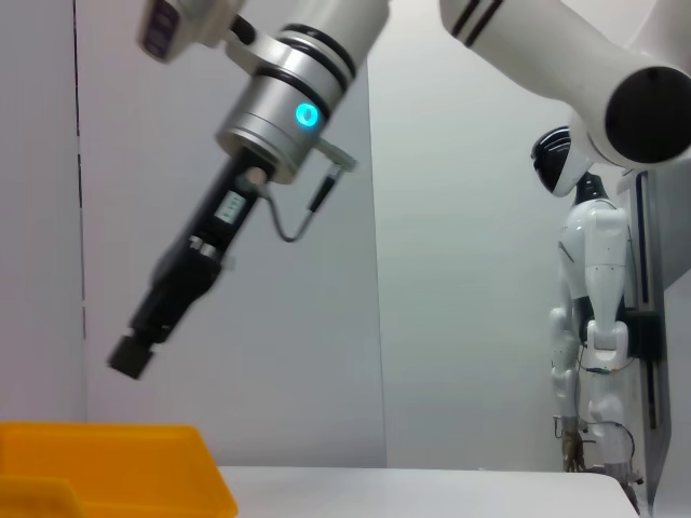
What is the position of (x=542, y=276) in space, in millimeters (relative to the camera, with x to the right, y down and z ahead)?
(815, 60, 2631)

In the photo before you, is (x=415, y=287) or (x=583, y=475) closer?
(x=583, y=475)

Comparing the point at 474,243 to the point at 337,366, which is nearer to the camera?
the point at 337,366

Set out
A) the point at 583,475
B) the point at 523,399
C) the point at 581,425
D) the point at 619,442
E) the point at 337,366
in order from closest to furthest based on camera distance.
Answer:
the point at 583,475, the point at 337,366, the point at 619,442, the point at 581,425, the point at 523,399

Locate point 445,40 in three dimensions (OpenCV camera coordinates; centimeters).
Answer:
(43.5, -89.9, 268.4)

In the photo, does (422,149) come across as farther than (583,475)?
Yes

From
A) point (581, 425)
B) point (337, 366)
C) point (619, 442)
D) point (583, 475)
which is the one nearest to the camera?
point (583, 475)

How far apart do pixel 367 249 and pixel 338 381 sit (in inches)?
6.89

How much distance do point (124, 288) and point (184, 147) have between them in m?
0.207

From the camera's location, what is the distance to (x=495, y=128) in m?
2.677

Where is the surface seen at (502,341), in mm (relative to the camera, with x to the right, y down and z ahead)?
(663, 322, 2658)

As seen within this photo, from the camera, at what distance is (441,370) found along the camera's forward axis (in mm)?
2690

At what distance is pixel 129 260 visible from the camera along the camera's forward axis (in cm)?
89.1

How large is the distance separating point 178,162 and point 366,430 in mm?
432

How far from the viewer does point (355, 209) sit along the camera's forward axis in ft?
2.804

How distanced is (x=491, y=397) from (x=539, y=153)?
1.103 m

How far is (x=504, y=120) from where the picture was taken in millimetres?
2671

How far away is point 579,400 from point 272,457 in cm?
164.7

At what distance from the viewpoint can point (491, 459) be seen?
2.693 metres

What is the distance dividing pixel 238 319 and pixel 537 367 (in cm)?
202.4

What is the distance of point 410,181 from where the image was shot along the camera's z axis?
2.715m

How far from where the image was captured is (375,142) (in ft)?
8.908

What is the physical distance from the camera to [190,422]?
0.875 metres
